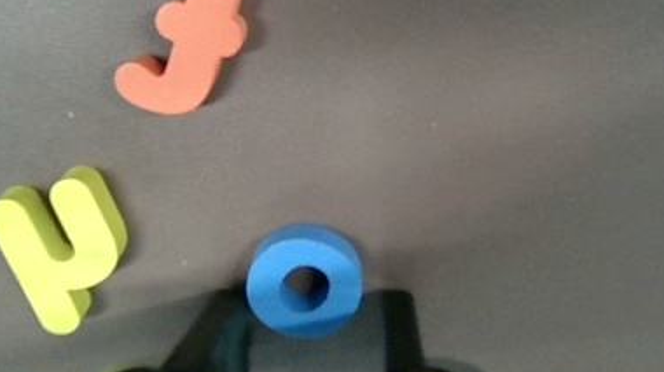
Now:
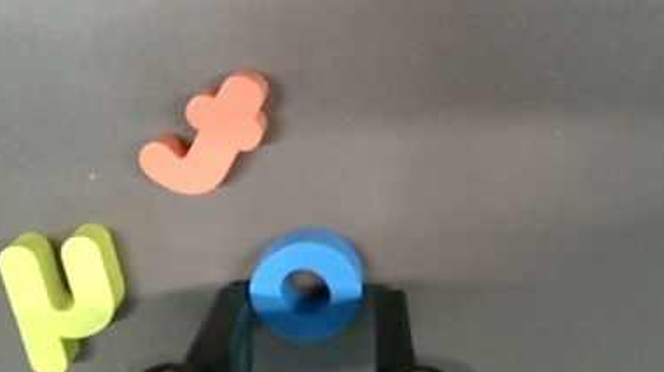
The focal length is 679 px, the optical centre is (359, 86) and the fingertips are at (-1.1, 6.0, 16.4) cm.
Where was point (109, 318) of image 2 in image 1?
[115, 264]
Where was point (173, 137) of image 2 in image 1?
[148, 56]
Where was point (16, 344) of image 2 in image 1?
[20, 304]
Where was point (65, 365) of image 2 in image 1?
[77, 320]
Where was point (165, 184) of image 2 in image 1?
[147, 107]
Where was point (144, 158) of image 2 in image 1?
[120, 81]
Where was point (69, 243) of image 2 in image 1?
[57, 188]
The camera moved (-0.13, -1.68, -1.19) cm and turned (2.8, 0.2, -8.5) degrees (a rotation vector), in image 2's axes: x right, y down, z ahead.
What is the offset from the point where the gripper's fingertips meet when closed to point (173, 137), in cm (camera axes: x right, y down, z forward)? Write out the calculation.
In image 1: (148, 56)
Lens distortion: small
With the camera's turn undone = (148, 56) rotated by (-2.8, -0.2, 8.5) degrees = (150, 58)
Parallax in y = 58 - 137 = -79 px
Pixels from centre = 58 - 86 = -28 px
Depth = (focal length * move down - pixels from centre * move ahead) / parallax = (679 * (-1.68) - (-28) * (-1.19)) / (-79) = (-1140.72 - 33.32) / (-79) = -1174.04 / (-79) = 14.9 cm
Right of the camera = (x - centre x) * depth / focal length = (173 - 359) * 14.9 / 679 = -4.1 cm
Down from the camera = (y - centre y) * depth / focal length = (137 - 86) * 14.9 / 679 = 1.1 cm
Offset = (right, down, depth) - fingertips = (-4.1, 1.1, 14.9) - (-1.1, 6.0, 16.4) = (-3.0, -4.9, -1.5) cm
If I closed now, would that point be between the fingertips? no
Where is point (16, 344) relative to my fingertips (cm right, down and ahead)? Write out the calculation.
In image 1: (20, 304)
Lens distortion: small
With the camera's turn undone = (20, 304) rotated by (-2.8, -0.2, 8.5) degrees = (-20, 287)
Parallax in y = 287 - 344 = -57 px
Pixels from centre = 287 - 86 = 201 px
Depth = (focal length * move down - pixels from centre * move ahead) / parallax = (679 * (-1.68) - 201 * (-1.19)) / (-57) = (-1140.72 - (-239.19)) / (-57) = -901.53 / (-57) = 15.8 cm
Right of the camera ≈ -8.1 cm
Down from the camera ≈ 6.1 cm
Offset = (right, down, depth) - fingertips = (-8.1, 6.1, 15.8) - (-1.1, 6.0, 16.4) = (-7.0, 0.1, -0.6) cm
If I closed now, would that point be between the fingertips? no
